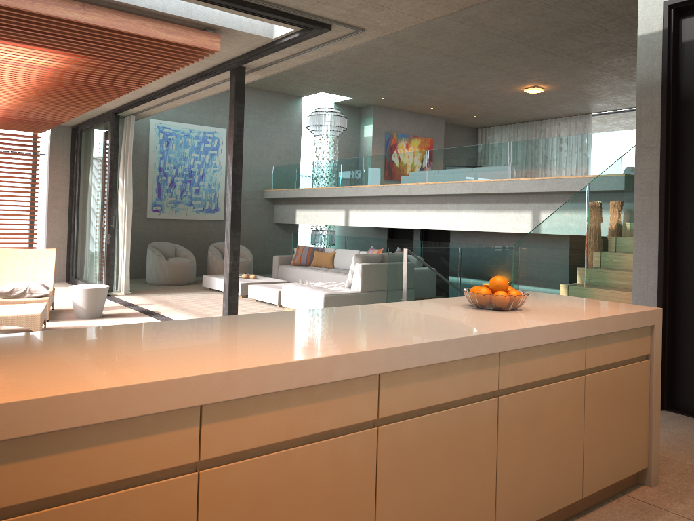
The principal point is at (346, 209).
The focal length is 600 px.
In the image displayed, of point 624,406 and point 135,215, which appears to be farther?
point 135,215

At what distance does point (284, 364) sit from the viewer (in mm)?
1688

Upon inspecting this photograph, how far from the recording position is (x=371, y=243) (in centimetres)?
1214

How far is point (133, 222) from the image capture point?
12172mm

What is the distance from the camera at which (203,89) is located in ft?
25.1

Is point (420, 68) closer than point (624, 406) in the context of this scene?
No

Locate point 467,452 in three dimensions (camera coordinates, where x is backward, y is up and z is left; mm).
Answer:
(-2192, -885, -440)

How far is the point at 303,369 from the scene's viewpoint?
1727 millimetres

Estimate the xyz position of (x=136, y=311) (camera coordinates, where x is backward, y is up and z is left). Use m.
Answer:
(-8.18, -1.39, 2.87)

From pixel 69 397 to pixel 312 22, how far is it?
411 centimetres

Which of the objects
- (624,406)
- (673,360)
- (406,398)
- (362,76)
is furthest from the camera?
(362,76)

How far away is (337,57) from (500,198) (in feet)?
13.6

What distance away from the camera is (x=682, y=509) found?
281cm

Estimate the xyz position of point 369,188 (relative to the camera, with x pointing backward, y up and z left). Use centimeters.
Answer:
(-1100, 40, -40)

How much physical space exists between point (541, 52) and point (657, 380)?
27.2ft

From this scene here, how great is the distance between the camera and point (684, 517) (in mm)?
2722

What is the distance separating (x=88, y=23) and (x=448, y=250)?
540 centimetres

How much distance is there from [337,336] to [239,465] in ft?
1.95

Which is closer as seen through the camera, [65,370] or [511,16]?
[65,370]

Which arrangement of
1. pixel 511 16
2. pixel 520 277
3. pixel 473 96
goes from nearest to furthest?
1. pixel 520 277
2. pixel 511 16
3. pixel 473 96

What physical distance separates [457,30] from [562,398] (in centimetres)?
764

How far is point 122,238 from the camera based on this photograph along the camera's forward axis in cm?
997

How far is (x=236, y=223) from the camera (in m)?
6.49
